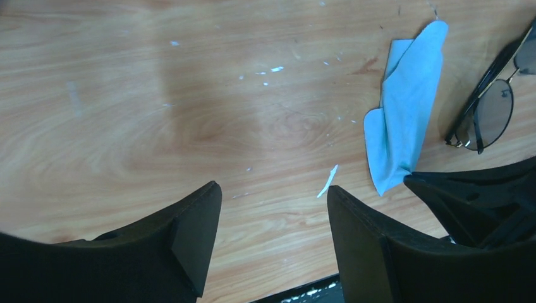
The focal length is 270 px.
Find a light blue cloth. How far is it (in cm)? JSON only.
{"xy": [397, 121], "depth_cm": 23.3}
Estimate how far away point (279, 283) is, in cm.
26.6
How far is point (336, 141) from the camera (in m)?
0.23
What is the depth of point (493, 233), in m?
0.18
